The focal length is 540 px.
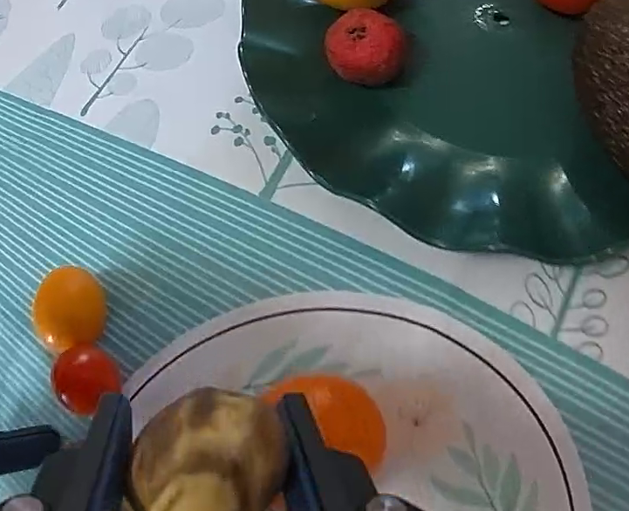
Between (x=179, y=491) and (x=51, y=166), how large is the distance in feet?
0.75

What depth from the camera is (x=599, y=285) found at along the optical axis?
0.18 meters

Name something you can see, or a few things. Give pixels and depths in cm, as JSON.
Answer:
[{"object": "banana", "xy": [200, 480], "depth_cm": 9.2}, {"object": "green plate", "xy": [488, 227], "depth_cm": 17.5}]

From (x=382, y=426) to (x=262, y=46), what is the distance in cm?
16.6

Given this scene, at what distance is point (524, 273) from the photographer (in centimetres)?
18.9

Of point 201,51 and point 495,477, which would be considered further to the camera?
point 201,51

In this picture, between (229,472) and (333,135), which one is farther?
(333,135)

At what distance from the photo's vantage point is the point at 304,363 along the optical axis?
194 millimetres

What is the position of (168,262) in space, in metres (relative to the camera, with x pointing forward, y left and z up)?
(0.222, 0.062, -0.003)

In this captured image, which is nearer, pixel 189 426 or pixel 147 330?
pixel 189 426

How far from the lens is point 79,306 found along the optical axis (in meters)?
0.20

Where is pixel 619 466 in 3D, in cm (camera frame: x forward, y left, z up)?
(15.5, -11.1, -7.1)

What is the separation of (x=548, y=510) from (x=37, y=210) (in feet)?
0.89

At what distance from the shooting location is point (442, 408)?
6.99 inches

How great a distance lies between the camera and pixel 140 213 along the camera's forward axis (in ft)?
0.77

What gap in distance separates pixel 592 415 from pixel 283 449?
0.12 m

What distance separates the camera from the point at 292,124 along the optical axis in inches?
8.02

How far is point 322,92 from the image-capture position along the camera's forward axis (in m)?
0.22
